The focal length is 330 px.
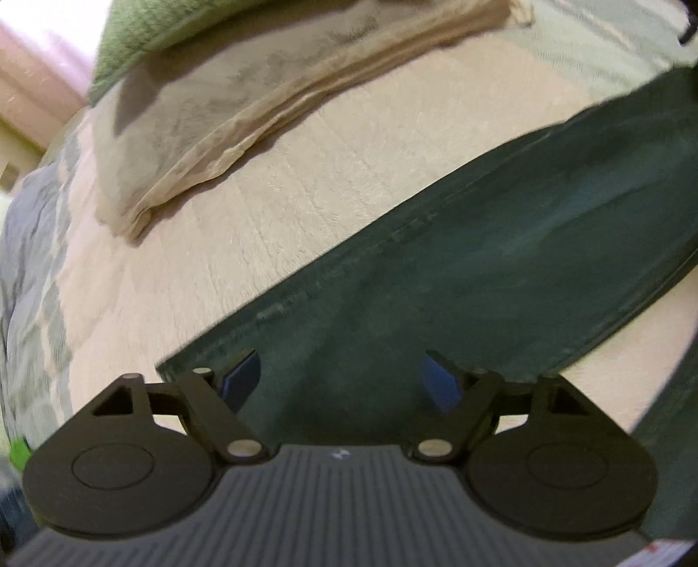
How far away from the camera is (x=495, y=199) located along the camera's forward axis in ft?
0.835

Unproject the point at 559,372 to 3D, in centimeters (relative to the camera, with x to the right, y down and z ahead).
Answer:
(16.6, 6.5, 20.6)

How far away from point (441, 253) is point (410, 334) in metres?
0.071

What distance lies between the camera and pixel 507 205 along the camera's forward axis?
0.821 feet

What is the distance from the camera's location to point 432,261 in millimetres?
259

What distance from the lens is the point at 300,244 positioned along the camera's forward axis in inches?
12.11

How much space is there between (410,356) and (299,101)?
300 mm

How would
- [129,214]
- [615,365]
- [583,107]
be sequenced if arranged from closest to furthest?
[615,365] → [583,107] → [129,214]

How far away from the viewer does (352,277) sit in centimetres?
27.3

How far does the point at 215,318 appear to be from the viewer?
0.315 meters

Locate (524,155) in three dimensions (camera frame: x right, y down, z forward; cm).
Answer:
(16.9, -12.4, 25.3)

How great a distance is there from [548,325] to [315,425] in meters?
0.203

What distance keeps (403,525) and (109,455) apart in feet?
0.200

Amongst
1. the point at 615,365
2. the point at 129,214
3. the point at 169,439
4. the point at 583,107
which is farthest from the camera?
the point at 129,214

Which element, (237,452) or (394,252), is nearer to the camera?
(237,452)

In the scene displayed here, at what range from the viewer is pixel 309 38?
11.25 inches

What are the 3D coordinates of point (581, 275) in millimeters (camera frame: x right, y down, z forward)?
(194, -11, 215)

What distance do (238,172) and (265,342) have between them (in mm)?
219

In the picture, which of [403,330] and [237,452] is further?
[403,330]

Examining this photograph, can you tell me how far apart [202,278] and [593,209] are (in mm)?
401

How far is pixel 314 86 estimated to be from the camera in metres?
0.322

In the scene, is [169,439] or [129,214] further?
[129,214]

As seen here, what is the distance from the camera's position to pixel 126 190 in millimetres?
336
